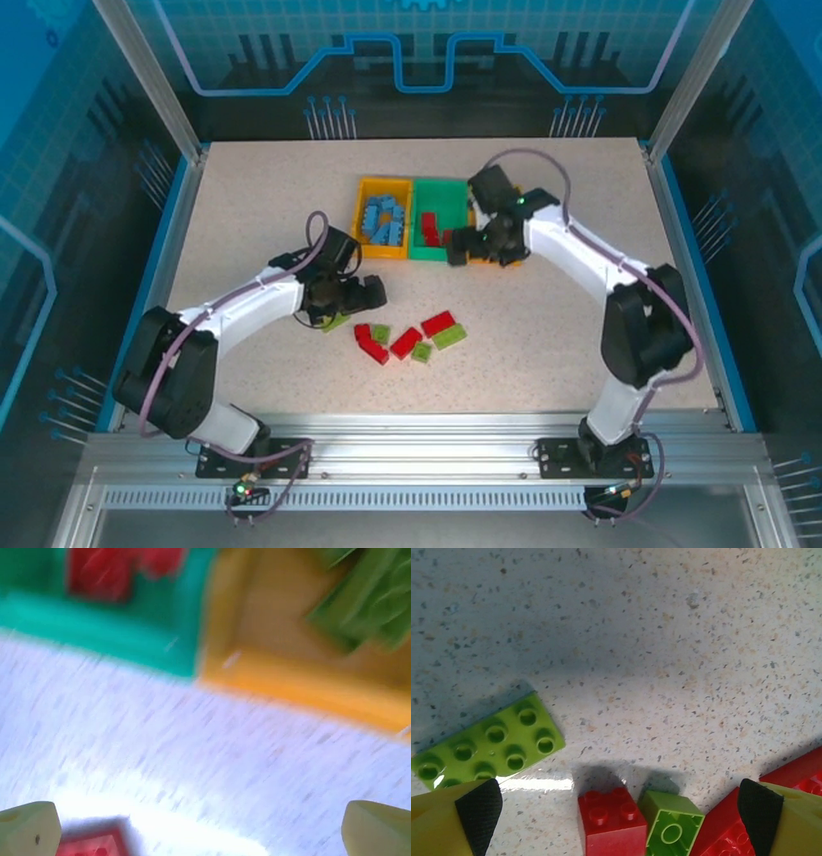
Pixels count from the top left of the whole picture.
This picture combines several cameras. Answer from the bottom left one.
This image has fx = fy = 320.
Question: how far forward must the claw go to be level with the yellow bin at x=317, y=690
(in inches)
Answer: 2.7 inches forward.

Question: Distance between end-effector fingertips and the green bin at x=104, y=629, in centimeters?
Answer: About 10.6 centimeters straight-line.

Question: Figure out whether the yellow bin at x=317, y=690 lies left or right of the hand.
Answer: From what I can see, right.

